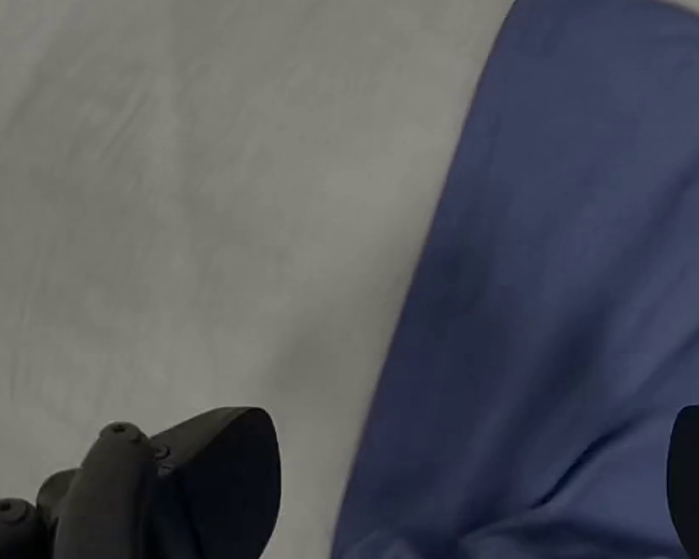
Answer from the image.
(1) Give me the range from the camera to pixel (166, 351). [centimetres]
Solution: 20.8 cm.
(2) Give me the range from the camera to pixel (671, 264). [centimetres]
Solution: 21.5 cm.
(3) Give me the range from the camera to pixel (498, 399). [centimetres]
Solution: 19.5 cm.
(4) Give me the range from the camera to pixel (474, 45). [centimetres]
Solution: 28.6 cm.
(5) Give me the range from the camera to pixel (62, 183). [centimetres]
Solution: 24.7 cm.
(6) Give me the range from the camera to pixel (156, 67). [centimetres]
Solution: 28.3 cm.
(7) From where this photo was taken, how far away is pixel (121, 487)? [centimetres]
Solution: 6.6 cm.
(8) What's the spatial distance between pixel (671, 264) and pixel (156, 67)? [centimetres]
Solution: 33.6 cm.
